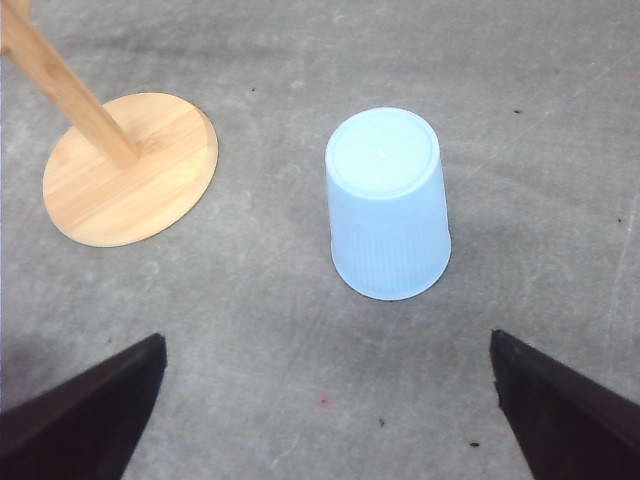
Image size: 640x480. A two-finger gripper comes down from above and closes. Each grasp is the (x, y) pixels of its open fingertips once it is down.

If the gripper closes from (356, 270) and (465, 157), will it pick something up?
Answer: Yes

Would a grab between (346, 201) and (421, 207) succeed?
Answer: No

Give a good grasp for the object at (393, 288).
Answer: [[312, 202], [460, 191]]

